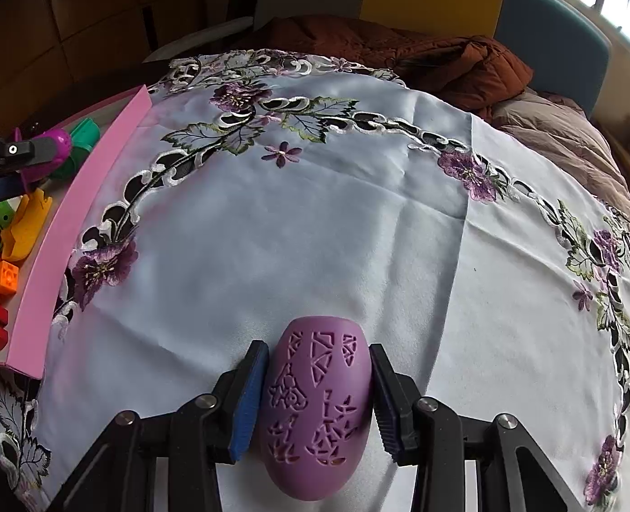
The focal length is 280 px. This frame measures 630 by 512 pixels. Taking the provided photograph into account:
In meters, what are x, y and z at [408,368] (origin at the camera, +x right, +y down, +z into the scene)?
(0.044, 0.052, 0.118)

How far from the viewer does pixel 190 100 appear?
23.8 cm

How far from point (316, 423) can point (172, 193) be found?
0.17 m

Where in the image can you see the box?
[74, 230]

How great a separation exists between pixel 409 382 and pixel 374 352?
0.84 inches

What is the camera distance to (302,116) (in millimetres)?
221

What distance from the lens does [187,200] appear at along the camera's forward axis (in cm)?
16.3

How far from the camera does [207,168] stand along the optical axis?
180mm

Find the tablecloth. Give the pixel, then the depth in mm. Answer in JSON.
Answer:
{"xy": [318, 231], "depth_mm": 156}

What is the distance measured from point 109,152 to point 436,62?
559 mm

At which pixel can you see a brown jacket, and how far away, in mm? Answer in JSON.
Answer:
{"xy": [409, 59], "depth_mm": 424}

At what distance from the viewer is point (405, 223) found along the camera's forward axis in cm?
16.5

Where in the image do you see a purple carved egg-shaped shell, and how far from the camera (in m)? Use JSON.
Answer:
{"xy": [316, 413], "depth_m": 0.083}

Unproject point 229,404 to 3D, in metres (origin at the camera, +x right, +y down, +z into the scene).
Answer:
(-0.026, 0.045, 0.073)

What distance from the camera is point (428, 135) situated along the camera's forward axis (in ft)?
0.73

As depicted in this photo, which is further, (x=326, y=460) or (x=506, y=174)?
(x=506, y=174)

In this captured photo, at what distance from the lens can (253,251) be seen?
14.5 centimetres

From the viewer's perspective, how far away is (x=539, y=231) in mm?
177

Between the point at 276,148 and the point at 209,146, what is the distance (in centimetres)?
6.0

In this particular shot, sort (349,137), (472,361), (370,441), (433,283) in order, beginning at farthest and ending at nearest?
(349,137) > (433,283) > (472,361) > (370,441)

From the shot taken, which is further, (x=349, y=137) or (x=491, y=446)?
(x=349, y=137)
